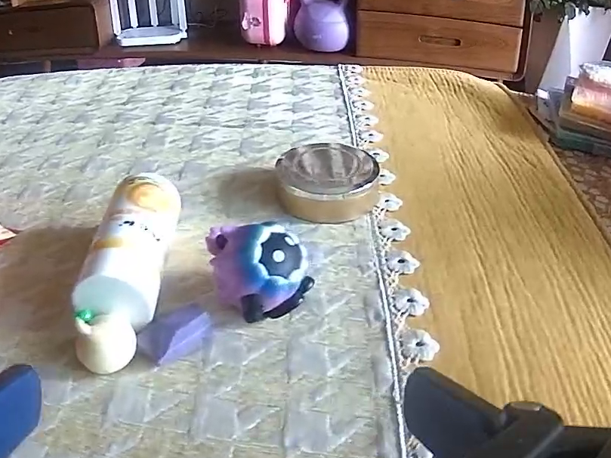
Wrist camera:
On the screen, which way vertically is the purple-blue toy seen at (260, 264) from the round metal container seen at (327, 183)? Up or down?

down

In this gripper camera view, is the round metal container seen at (327, 183) narrow enough to fit between fingers that open to 3 centimetres? Answer yes or no.

no

Is the purple-blue toy seen at (260, 264) over 10 centimetres wide? Answer yes or no.

no

